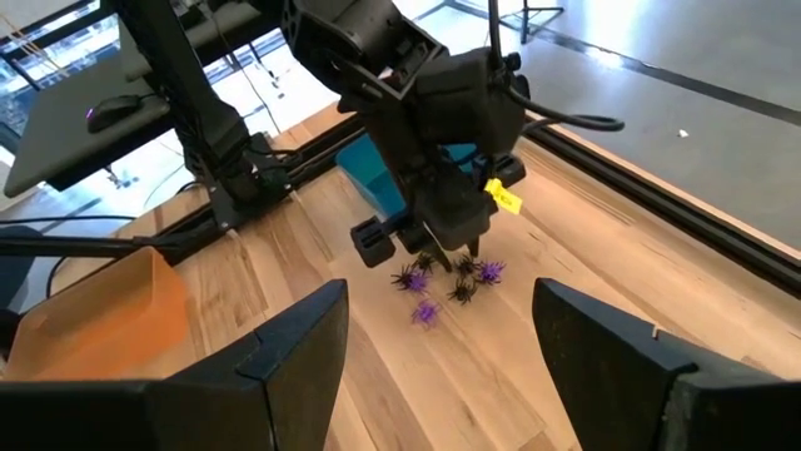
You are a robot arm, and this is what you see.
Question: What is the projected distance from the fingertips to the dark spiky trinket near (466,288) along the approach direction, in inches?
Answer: 11.3 inches.

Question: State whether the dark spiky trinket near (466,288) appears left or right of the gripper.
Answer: Right.

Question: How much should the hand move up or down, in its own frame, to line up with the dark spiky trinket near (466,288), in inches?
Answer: Down by 6.3 inches.

